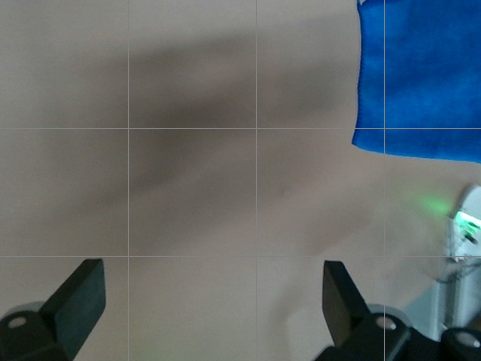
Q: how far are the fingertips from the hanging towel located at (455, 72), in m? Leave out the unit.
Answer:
0.241
